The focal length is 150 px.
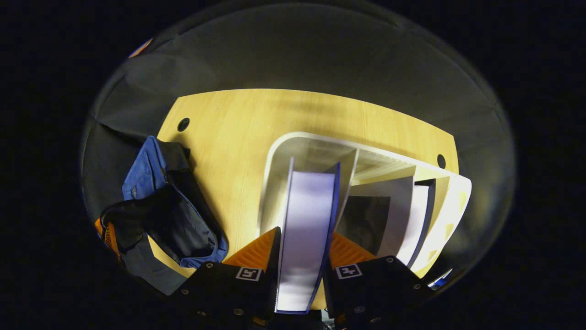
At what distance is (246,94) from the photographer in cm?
36.3

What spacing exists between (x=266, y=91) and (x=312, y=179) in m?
0.37

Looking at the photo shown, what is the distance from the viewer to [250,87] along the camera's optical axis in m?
0.36

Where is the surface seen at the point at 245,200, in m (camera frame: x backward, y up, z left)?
(-0.322, -0.084, 0.114)

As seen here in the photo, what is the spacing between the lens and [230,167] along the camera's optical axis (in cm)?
33.5

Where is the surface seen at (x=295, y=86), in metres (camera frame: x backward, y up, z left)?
(-0.334, 0.246, -0.004)

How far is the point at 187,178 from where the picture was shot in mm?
291

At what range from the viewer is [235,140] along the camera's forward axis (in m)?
0.34

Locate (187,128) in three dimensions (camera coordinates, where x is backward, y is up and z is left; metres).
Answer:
(-0.362, 0.147, 0.342)

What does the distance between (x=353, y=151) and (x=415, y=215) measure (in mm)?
101

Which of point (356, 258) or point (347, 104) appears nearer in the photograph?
point (356, 258)

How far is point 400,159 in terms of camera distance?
14.2 cm

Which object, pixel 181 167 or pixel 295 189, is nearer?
pixel 295 189

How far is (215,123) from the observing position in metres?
0.35

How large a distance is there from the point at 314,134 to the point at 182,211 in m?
0.37

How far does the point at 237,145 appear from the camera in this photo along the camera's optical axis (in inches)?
13.46

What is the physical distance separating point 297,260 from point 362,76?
1.159 ft

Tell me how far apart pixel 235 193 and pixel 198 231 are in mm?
152

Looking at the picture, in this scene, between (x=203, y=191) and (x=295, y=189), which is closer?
(x=295, y=189)

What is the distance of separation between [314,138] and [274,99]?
0.28 meters

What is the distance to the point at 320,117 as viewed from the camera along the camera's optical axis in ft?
1.12
